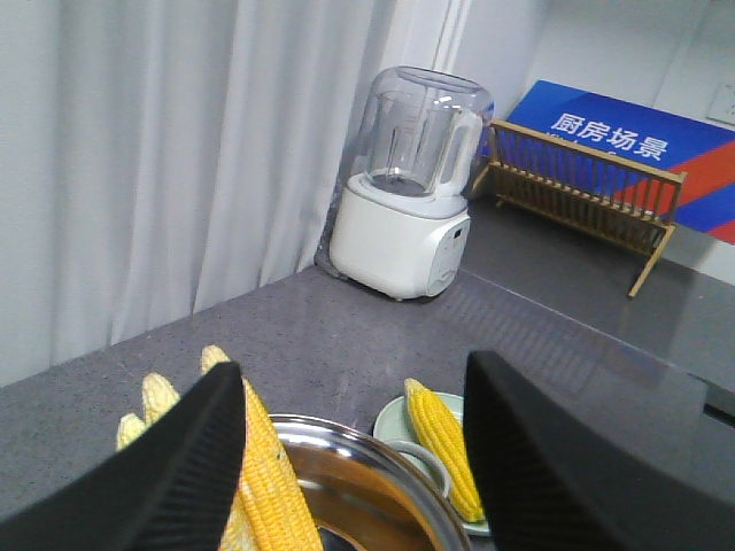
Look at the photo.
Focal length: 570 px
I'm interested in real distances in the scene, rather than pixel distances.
The Euclidean distance from the spot at (x=365, y=243) to the spot at (x=17, y=487) measures 0.58 meters.
The distance between the lens and the spot at (x=365, y=243) is 0.94 meters.
Comparing the spot at (x=62, y=170) with the spot at (x=711, y=114), the object at greater depth is the spot at (x=711, y=114).
In this photo, of the spot at (x=524, y=141) and the spot at (x=17, y=487), the more distant one is the spot at (x=524, y=141).
From the lens, the spot at (x=563, y=121) is about 1.45 meters away.
From the viewpoint of this photo, the spot at (x=647, y=30) is 1.39 meters away.
